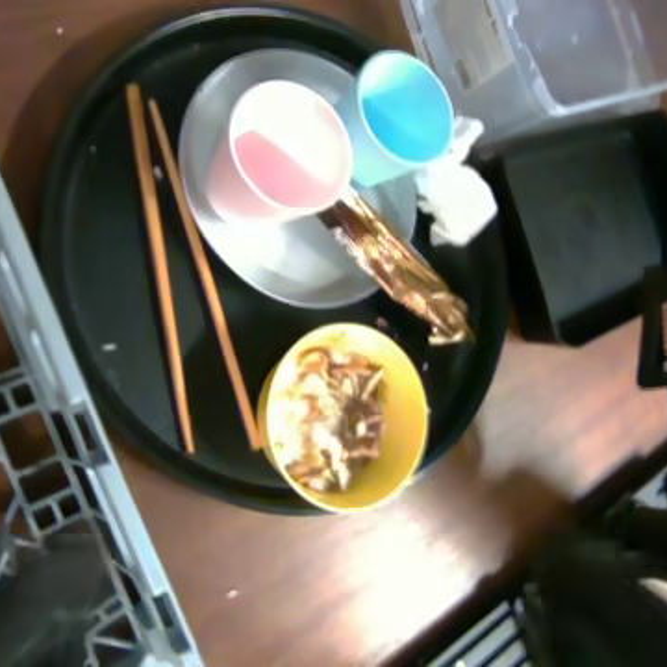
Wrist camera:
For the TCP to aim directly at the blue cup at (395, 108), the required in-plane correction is 5 cm right and 3 cm up.
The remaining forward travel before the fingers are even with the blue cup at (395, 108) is 37 cm.
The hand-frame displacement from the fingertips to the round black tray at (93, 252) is 14 cm left, 5 cm down and 28 cm forward.
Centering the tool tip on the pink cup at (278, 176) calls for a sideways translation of 3 cm left.
